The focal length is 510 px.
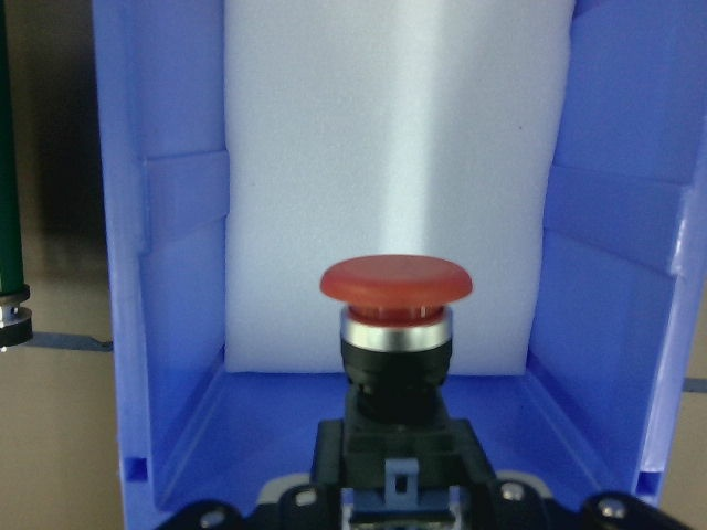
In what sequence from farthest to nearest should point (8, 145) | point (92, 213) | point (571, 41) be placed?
point (92, 213) → point (571, 41) → point (8, 145)

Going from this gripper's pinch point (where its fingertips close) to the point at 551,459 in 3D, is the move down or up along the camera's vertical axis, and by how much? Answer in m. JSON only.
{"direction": "down", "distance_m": 0.034}

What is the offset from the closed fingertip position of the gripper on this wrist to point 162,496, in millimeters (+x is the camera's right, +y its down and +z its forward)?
(-88, 32, 40)

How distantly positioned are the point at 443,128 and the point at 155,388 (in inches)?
7.50

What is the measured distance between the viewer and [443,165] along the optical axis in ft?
0.921

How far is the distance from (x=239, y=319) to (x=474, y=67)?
0.191 meters

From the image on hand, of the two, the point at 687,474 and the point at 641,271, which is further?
the point at 687,474

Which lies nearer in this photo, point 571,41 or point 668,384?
point 668,384

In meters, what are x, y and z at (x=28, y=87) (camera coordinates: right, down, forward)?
(-0.182, -0.095, 0.278)

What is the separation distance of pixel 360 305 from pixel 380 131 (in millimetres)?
164

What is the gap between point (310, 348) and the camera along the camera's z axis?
30.2 centimetres

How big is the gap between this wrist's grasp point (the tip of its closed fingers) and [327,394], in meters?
0.127

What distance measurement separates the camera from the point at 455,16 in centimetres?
26.3

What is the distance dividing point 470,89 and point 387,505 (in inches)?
8.48

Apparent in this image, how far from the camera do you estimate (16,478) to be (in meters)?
0.335

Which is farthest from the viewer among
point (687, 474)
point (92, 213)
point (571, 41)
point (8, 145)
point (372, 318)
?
point (687, 474)

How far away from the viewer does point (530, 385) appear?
0.296 metres

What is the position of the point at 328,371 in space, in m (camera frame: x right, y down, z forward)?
(-0.019, 0.066, 0.305)

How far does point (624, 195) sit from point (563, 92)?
83mm

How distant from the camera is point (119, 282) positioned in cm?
17.3

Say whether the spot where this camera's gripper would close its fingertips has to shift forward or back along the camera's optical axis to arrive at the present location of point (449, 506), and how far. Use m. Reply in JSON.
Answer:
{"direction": "back", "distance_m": 0.031}

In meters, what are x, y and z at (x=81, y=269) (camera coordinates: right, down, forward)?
(-0.165, 0.005, 0.301)

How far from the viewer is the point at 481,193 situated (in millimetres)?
285

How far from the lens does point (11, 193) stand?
24.4 centimetres

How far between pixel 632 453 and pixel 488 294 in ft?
0.373

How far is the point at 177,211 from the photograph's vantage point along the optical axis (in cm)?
20.1

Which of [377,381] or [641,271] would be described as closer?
[377,381]
